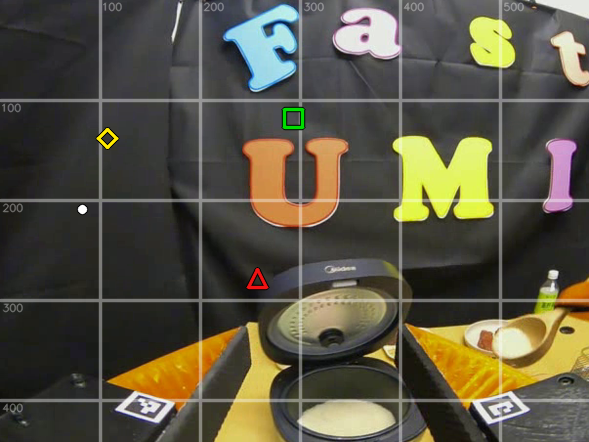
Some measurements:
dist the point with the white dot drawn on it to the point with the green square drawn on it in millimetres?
660 mm.
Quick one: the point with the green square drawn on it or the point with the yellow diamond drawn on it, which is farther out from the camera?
The point with the green square drawn on it.
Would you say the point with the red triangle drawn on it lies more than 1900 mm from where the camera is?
No.
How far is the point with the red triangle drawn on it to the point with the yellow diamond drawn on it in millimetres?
634 mm.
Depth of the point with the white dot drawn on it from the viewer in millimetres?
642 mm.
